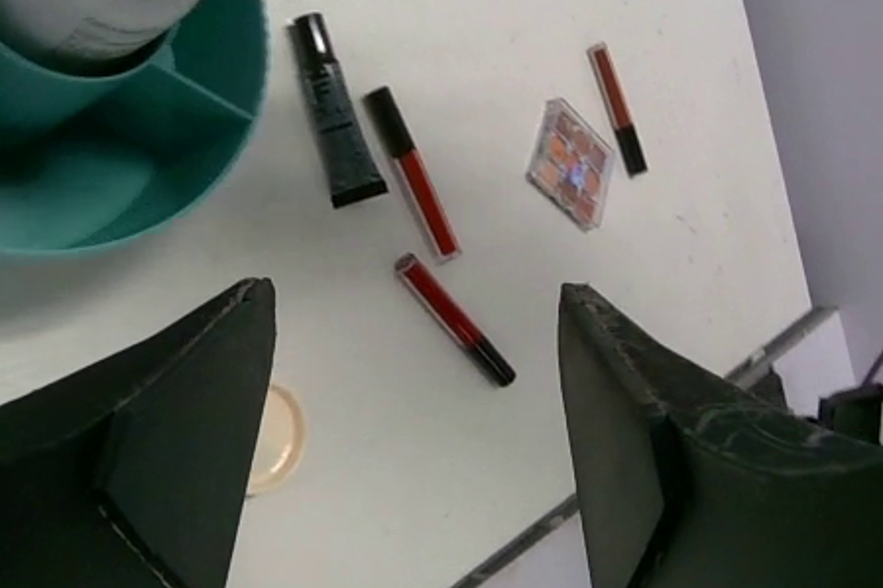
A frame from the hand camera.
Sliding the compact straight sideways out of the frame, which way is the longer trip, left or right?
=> right
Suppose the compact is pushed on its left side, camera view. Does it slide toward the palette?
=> yes
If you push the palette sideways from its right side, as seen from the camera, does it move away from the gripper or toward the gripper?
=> toward the gripper
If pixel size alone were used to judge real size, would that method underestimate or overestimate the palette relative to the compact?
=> underestimate
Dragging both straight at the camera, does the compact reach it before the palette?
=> yes
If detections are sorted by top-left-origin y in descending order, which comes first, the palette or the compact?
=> the compact
